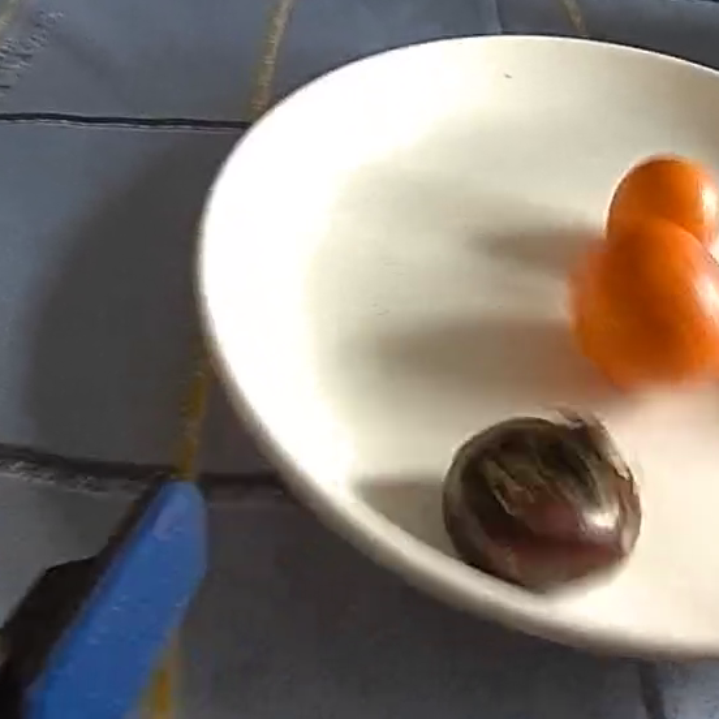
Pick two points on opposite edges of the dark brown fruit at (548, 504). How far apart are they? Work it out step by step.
Physical span ≈ 4.3 cm
Edge pixels: (442, 504), (640, 504)
Apparent span = 640 - 442 = 198 px
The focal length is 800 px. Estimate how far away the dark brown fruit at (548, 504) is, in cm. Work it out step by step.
Depth = focal length * physical span / apparent span = 800 * 4.3 / 198 = 17.4 cm
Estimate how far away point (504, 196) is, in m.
0.28
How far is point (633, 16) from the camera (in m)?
0.43
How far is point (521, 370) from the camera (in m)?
0.22
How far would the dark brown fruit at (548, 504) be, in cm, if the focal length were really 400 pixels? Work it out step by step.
Depth = focal length * physical span / apparent span = 400 * 4.3 / 198 = 8.7 cm
